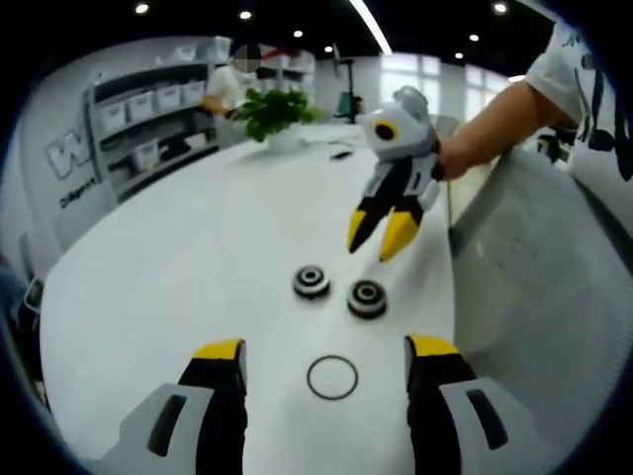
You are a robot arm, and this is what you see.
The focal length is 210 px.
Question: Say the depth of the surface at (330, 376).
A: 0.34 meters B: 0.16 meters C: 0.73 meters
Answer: B

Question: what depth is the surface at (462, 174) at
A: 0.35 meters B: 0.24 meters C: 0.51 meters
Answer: B

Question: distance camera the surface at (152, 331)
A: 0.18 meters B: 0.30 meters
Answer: A

